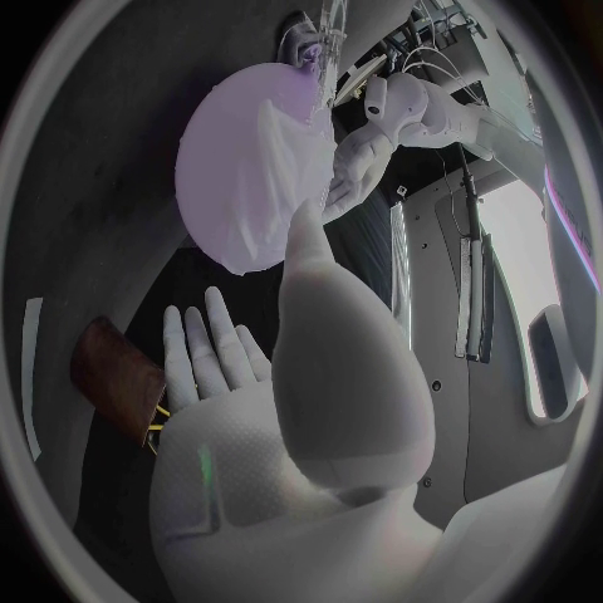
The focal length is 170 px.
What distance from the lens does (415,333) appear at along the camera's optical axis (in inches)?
54.63

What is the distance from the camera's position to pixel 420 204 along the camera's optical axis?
2017mm

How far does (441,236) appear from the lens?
1526 millimetres

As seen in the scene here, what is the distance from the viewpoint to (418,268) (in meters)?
1.655

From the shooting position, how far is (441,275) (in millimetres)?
1374

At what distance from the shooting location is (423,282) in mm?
1534

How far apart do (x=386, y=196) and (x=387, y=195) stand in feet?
0.105

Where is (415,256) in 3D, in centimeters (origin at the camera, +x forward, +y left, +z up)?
(175.9, -144.5, 43.4)

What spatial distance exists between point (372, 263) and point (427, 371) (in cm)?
95.7

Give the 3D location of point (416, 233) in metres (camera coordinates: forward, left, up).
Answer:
(1.884, -1.605, 0.735)

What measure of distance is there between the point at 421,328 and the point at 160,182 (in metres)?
1.833

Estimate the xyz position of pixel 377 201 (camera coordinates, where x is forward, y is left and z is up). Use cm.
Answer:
(214.3, -116.4, 115.7)

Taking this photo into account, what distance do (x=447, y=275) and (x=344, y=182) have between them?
5.945 feet

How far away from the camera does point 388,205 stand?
2.579m

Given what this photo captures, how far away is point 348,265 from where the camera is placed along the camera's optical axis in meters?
1.260

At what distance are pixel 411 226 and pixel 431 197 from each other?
0.535 meters

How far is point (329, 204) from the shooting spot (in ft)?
0.809

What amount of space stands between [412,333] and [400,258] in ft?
3.021

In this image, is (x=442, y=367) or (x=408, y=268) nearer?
(x=442, y=367)
